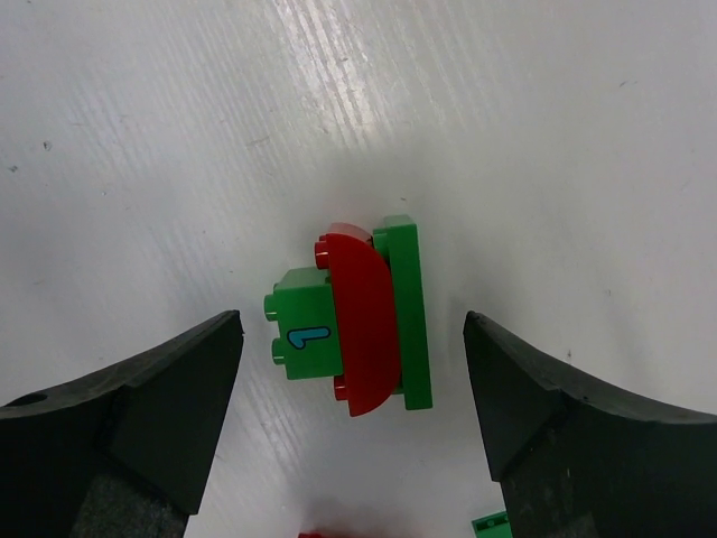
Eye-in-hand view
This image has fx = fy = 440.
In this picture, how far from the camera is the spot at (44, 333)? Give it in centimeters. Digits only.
17.4
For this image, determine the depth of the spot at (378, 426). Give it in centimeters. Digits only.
18.4
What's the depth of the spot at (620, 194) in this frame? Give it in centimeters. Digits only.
16.6
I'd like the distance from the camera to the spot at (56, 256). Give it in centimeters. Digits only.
16.7
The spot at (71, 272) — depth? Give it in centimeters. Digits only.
16.9
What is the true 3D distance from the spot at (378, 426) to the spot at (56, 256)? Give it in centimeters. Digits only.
14.4
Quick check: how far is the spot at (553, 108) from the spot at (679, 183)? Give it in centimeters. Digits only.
5.7
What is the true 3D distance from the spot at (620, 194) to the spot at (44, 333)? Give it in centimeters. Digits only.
23.2
